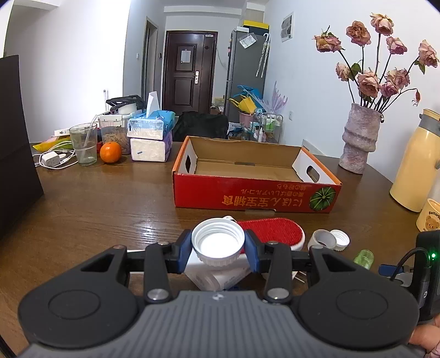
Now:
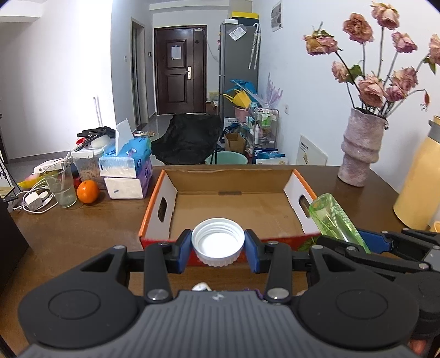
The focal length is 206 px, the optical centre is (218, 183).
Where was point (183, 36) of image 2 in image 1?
[194, 41]
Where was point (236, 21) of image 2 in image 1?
[247, 30]
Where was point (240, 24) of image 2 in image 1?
[251, 33]
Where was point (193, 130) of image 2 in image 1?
[200, 127]
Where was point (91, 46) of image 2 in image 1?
[106, 40]
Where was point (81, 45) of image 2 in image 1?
[96, 38]
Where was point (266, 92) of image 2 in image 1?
[272, 100]
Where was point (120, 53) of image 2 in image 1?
[133, 50]
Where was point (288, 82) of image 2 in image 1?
[294, 89]
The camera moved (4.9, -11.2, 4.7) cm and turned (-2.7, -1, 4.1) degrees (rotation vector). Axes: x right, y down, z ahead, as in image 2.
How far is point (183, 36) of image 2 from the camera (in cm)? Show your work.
Same point in image 1: (194, 41)
Lens distortion: too large to triangulate
Estimated depth ≈ 361.7 cm
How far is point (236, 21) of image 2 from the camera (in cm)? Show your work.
Same point in image 1: (247, 30)
Lens distortion: too large to triangulate
Estimated depth ≈ 224.0 cm
